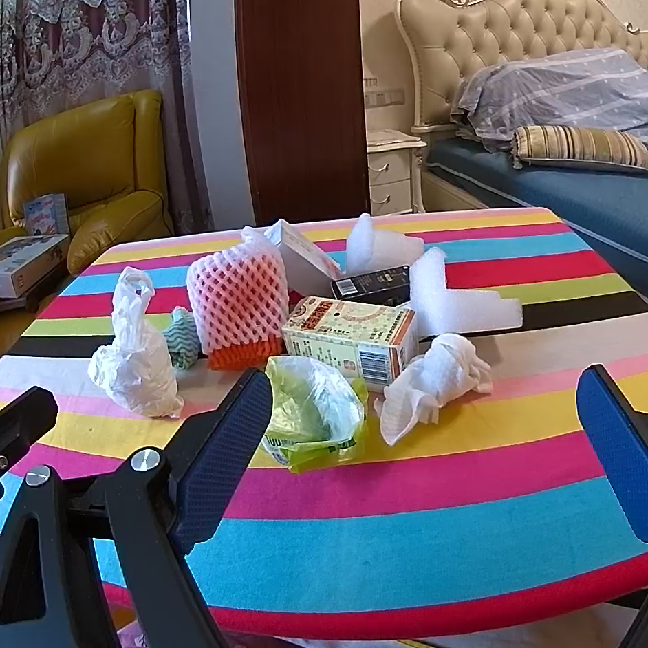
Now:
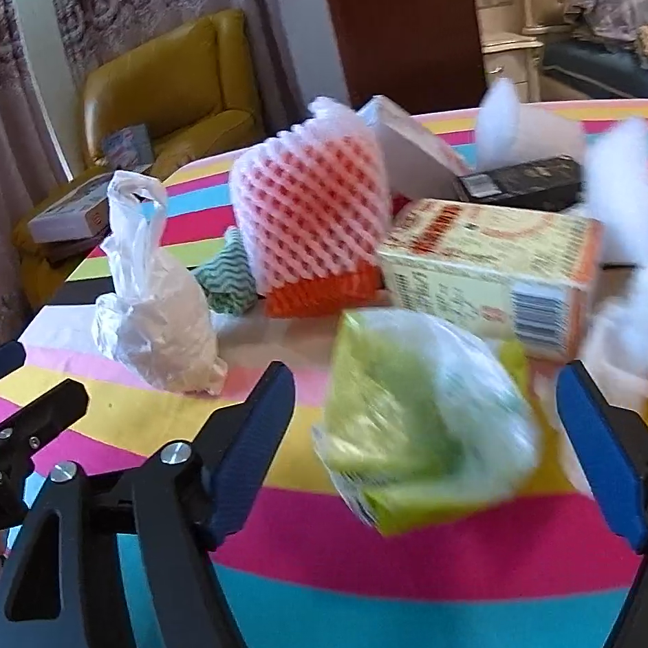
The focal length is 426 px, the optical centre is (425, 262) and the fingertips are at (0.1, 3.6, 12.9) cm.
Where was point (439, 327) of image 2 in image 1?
[318, 365]
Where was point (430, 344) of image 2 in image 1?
[309, 374]
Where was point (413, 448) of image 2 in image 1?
[305, 427]
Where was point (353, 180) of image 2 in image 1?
[266, 283]
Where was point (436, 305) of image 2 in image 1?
[316, 359]
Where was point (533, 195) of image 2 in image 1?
[379, 293]
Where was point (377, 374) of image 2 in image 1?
[285, 390]
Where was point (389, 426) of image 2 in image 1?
[293, 415]
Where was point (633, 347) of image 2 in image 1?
[427, 381]
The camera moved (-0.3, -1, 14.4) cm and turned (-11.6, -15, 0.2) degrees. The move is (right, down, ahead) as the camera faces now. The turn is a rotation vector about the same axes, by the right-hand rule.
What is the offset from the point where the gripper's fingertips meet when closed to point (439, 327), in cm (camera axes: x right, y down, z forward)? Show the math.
Match in image 1: (318, 365)
Lens distortion: too large to triangulate
Depth by eye ~ 13.9 cm
Right of the camera = (x - centre x) * depth / focal length = (439 - 425) * 13.9 / 426 = 0.5 cm
Down from the camera = (y - centre y) * depth / focal length = (327 - 262) * 13.9 / 426 = 2.1 cm
From the fingertips = (right, down, depth) - fingertips = (0.5, 2.1, 13.9) - (0.1, 3.6, 12.9) = (0.4, -1.5, 1.0) cm
Between the fingers? maybe
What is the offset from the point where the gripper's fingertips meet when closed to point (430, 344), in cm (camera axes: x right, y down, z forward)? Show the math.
Match in image 1: (309, 374)
Lens distortion: too large to triangulate
Depth by eye ~ 14.0 cm
Right of the camera = (x - centre x) * depth / focal length = (430 - 425) * 14.0 / 426 = 0.2 cm
Down from the camera = (y - centre y) * depth / focal length = (344 - 262) * 14.0 / 426 = 2.7 cm
From the fingertips = (right, down, depth) - fingertips = (0.2, 2.7, 14.0) - (0.1, 3.6, 12.9) = (0.1, -0.9, 1.1) cm
Between the fingers? maybe
